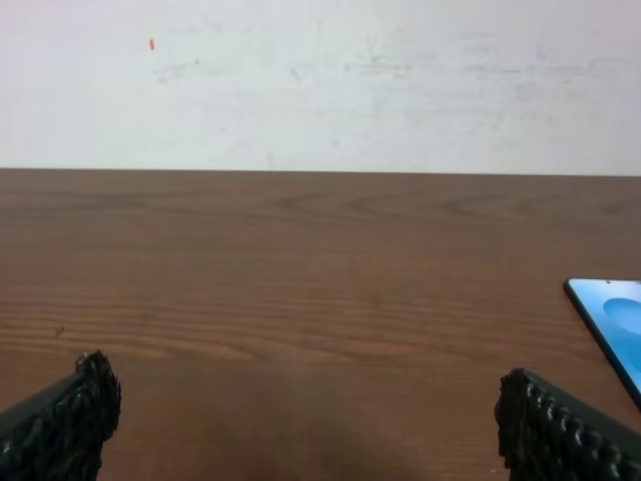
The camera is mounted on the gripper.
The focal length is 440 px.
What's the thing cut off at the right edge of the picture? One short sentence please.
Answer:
It looks like a smartphone with a blue screen.
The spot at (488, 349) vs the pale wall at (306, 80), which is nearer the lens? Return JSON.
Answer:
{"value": "spot at (488, 349)"}
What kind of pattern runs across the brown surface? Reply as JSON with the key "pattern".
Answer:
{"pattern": "wood grain"}
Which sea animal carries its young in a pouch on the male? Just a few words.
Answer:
The seahorse
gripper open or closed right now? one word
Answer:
Open
